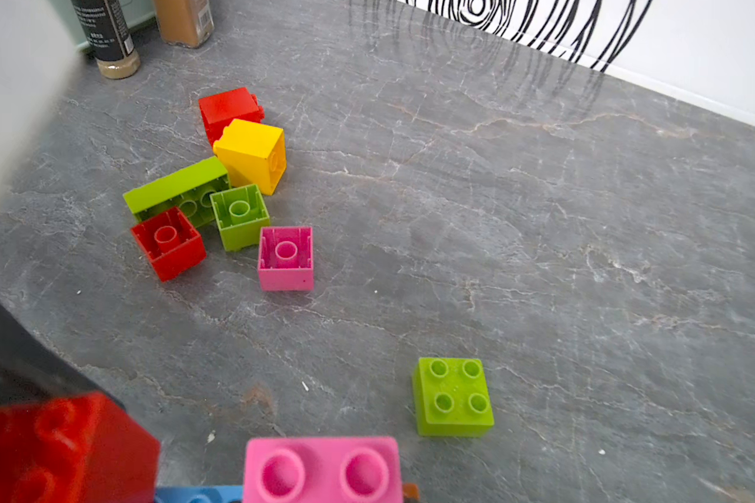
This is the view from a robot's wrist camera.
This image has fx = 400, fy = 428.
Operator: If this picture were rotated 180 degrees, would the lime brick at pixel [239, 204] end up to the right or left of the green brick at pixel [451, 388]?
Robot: right
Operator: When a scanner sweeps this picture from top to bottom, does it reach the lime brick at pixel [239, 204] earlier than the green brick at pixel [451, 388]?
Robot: yes
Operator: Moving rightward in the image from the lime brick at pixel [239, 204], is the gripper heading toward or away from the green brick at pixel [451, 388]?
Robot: toward
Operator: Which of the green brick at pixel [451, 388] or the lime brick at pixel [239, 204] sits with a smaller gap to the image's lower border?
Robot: the green brick
